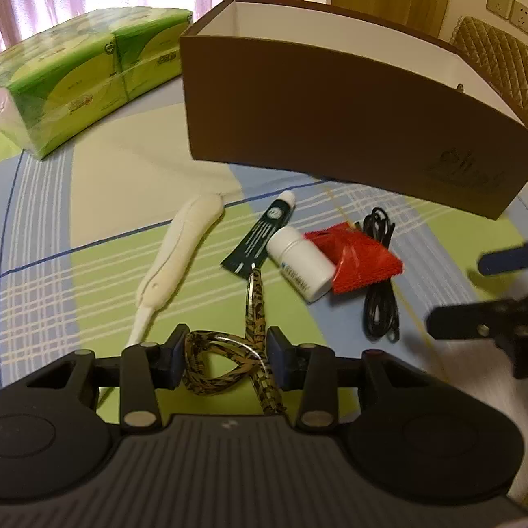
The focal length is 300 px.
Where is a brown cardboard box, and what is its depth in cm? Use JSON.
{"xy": [320, 90], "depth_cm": 18.9}
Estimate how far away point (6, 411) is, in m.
0.05
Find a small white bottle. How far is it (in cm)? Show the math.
Pixel: (304, 265)
Edges: (285, 276), (317, 248)
Size in the image = √((317 − 285)² + (276 − 248)²) = 43 px
Real size ≈ 2.8 cm
Depth = focal length × real size / size in the image = 300 × 2.8 / 43 = 19.5 cm
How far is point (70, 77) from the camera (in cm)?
23.9
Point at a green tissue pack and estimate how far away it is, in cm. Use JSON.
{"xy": [51, 85], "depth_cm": 22.6}
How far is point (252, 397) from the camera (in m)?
0.15
